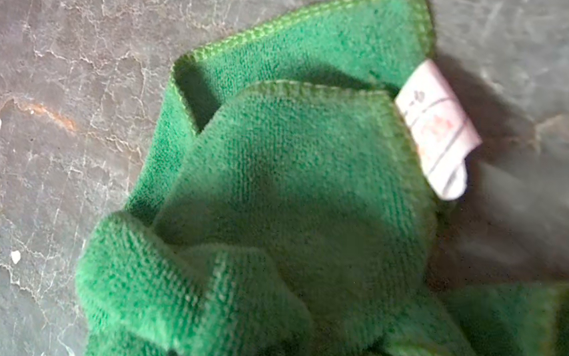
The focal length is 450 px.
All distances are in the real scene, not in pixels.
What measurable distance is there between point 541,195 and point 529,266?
1.6 centimetres

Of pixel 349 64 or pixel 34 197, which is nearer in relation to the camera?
pixel 349 64

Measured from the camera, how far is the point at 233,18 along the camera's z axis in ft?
0.551

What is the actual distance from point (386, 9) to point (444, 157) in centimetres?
4.7

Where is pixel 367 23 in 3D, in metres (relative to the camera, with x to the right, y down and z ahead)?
(0.024, -0.044, 0.137)

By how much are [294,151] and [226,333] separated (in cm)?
6.0

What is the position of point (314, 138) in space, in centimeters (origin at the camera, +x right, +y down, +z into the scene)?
(0.7, -1.1, 13.2)

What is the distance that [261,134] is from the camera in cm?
13.4

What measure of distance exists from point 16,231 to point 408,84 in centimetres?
21.7

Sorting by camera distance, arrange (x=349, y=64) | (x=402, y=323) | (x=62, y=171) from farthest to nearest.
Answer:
(x=62, y=171) > (x=349, y=64) > (x=402, y=323)

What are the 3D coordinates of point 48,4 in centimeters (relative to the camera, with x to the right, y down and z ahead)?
(-13.9, -9.5, 23.5)

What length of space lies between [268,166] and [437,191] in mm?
45

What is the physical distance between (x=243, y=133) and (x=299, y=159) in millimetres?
18

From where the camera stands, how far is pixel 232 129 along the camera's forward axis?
0.136 meters

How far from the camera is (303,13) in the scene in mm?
148

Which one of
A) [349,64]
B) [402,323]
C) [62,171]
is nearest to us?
[402,323]

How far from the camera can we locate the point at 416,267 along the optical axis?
0.389 ft

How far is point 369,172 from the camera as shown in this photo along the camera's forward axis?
125 millimetres

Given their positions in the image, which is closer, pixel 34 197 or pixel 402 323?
pixel 402 323

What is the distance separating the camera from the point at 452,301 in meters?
0.122

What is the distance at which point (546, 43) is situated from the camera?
4.75 inches

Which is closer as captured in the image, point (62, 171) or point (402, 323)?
point (402, 323)

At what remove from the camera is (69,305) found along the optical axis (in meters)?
0.205
